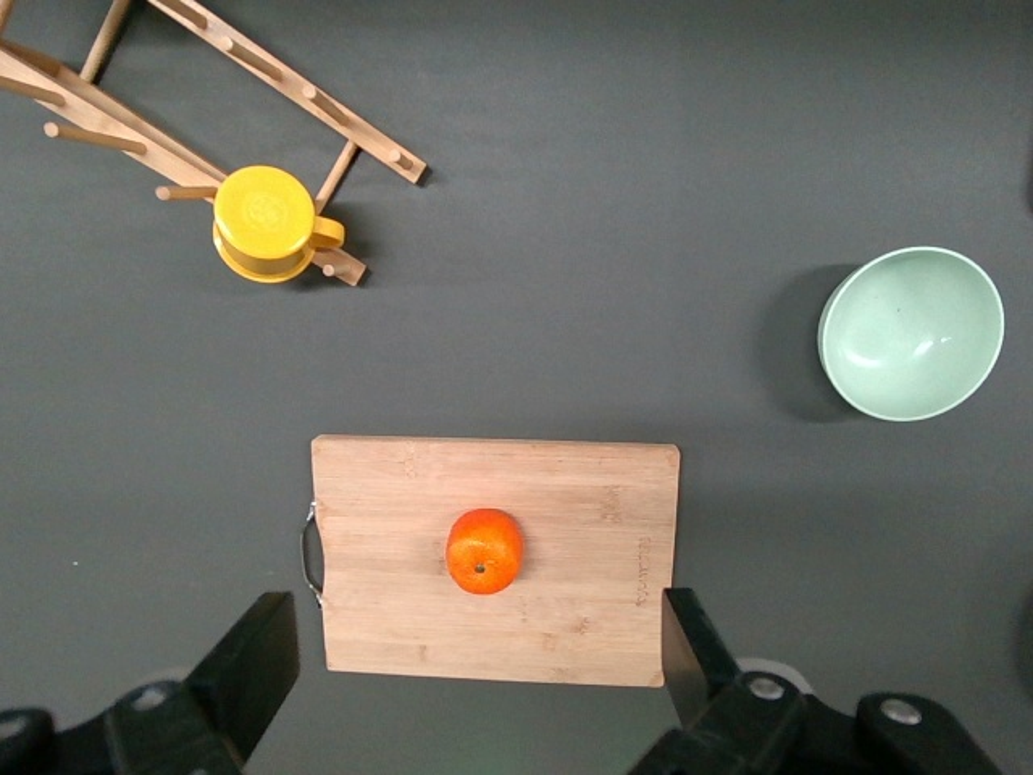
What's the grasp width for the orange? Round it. 6cm
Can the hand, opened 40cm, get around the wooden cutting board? yes
